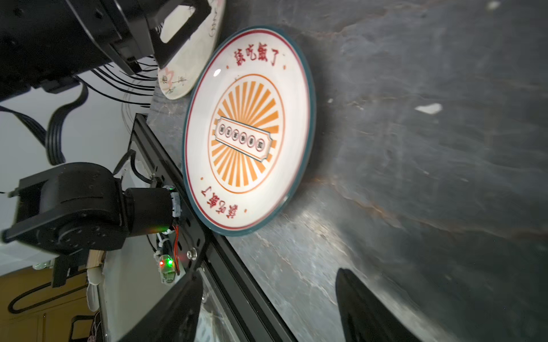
the orange sunburst plate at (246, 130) left or right of hand - Left
Wrist camera up/down from the tool axis toward the orange sunburst plate - Up
end effector to the orange sunburst plate axial - 147 mm
